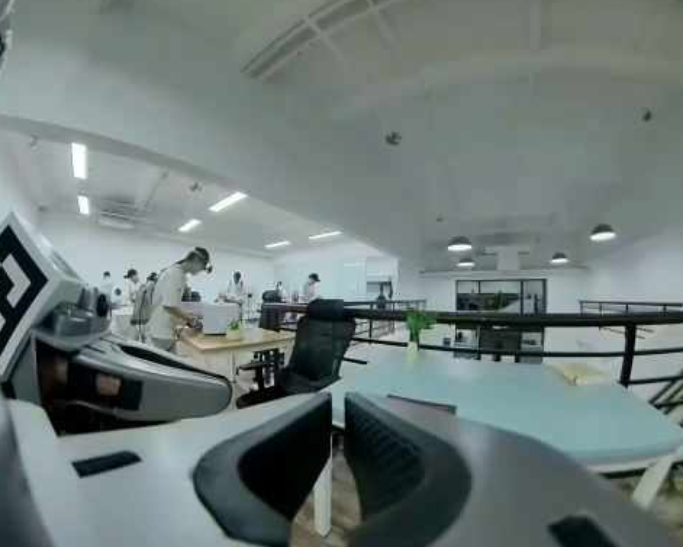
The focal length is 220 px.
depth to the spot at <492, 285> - 6.3 m
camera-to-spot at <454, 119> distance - 2.4 m
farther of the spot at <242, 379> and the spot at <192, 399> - the spot at <242, 379>
